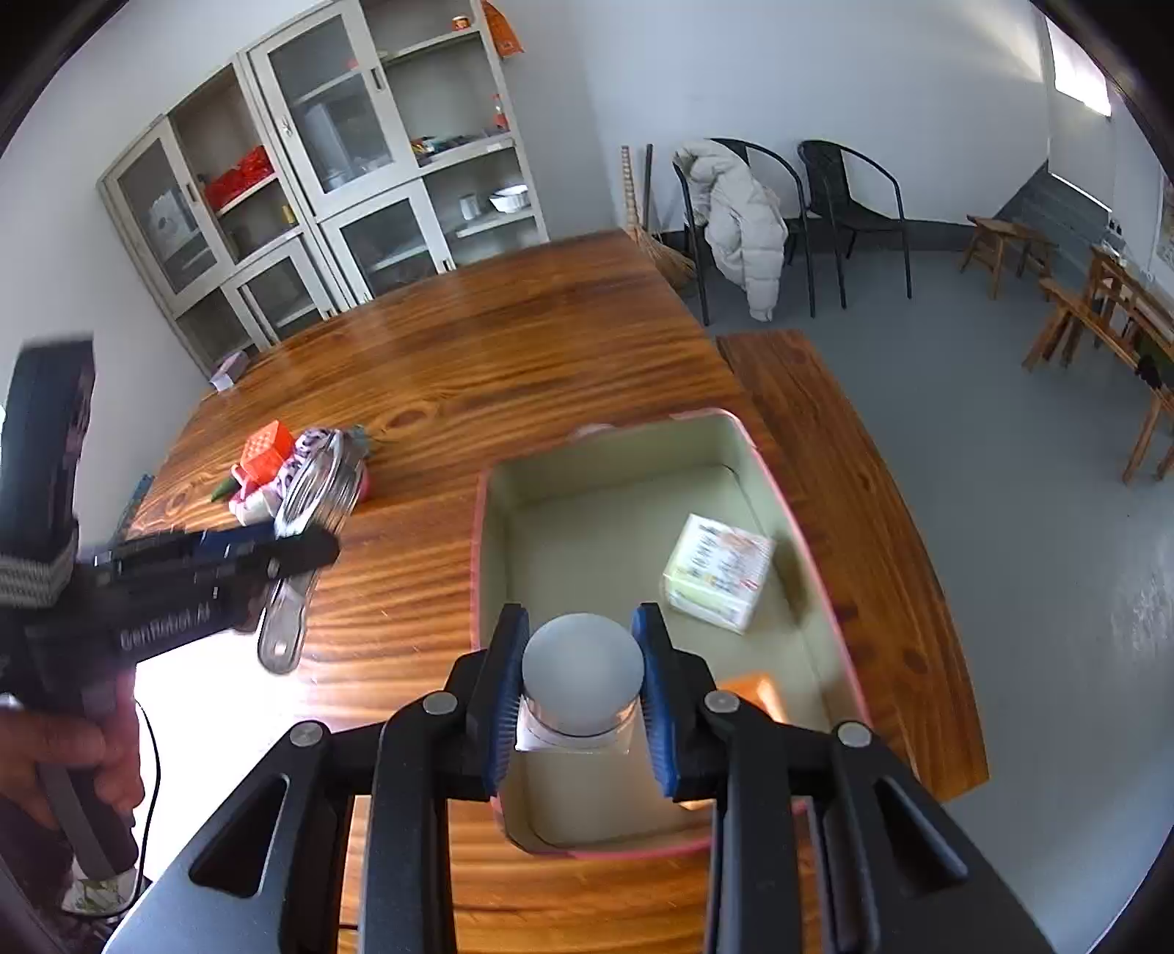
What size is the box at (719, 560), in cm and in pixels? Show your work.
Real size ≈ 5.5 cm
Opposite edges: (700, 618), (731, 528)
Apparent size = √((731 − 700)² + (618 − 528)²) = 95 px
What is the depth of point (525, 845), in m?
0.161
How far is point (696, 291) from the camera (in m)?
1.868
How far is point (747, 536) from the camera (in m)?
0.241
